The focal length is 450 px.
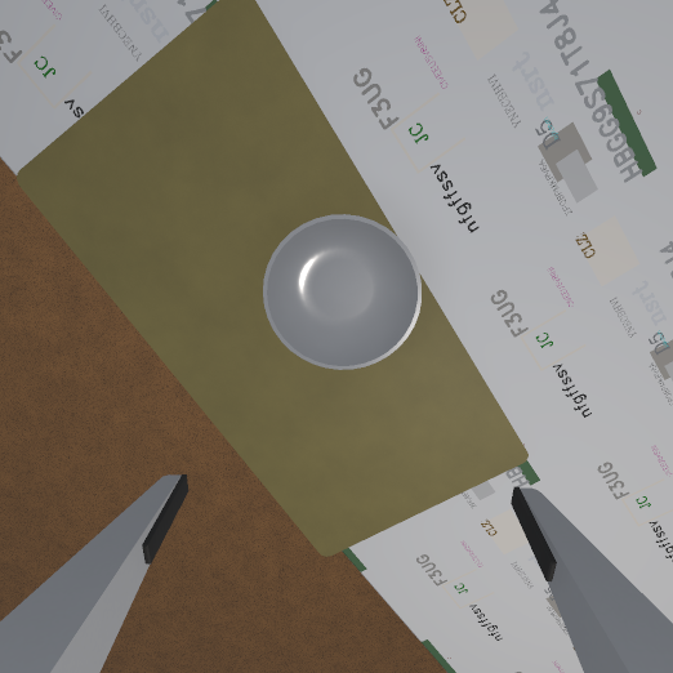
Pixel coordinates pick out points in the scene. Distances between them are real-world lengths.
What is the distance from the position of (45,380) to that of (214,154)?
1.195 m

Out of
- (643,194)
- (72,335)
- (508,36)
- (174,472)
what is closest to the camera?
(508,36)

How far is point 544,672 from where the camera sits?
0.468 m

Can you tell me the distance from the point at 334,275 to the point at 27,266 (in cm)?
112.5

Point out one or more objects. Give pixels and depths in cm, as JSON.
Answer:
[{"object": "bowl", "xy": [342, 292], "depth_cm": 34.4}]

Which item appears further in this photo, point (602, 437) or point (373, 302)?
point (602, 437)

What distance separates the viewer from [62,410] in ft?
4.177

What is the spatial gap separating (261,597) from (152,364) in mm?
847

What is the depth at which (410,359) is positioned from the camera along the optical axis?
1.191ft

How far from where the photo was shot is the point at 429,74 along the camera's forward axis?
0.978ft

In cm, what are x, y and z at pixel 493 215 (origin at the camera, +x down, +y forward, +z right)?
(-8.7, 32.5, 11.4)

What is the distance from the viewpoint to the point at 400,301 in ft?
1.100

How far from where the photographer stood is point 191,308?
0.359m

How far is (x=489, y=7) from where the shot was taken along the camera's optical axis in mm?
284

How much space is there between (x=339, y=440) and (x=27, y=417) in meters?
1.263

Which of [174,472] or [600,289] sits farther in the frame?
[174,472]

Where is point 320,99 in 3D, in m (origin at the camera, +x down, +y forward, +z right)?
(-0.161, 0.307, -0.011)

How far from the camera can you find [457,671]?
0.474 m
